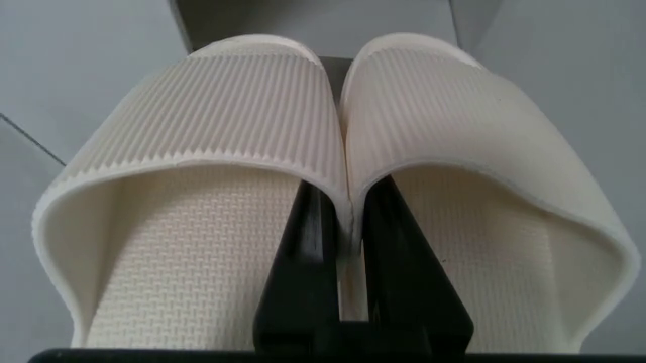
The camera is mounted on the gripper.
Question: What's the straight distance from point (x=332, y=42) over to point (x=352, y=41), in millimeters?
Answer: ~22 millimeters

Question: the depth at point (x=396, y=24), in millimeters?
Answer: 375 millimeters from the camera.

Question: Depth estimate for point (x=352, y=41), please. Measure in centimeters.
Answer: Its depth is about 36.3 centimeters.

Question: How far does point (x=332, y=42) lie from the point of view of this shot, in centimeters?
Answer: 36.4 centimeters from the camera.

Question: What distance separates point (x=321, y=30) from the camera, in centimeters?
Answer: I'd say 36.3 centimeters.

